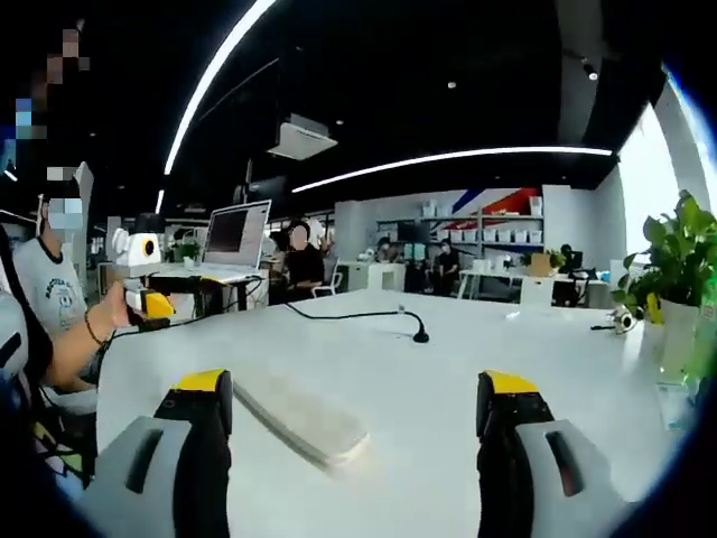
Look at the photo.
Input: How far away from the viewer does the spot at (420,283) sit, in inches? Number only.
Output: 158.2
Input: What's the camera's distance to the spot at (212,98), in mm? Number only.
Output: 1706
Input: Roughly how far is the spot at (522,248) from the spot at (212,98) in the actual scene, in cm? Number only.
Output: 534.5
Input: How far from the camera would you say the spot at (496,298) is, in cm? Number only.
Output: 360.7
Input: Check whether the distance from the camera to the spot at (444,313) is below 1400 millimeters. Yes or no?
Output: Yes.
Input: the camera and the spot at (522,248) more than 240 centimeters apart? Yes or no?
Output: Yes.
